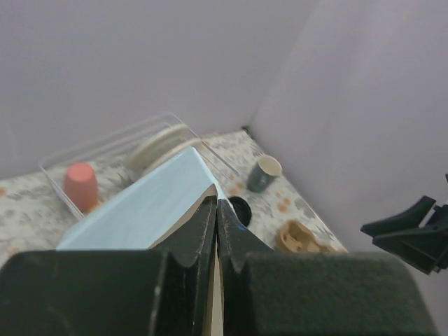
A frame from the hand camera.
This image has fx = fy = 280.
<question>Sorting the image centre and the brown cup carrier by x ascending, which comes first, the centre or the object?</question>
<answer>The centre.</answer>
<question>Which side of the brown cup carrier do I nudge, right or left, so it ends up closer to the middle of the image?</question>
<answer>Right.</answer>
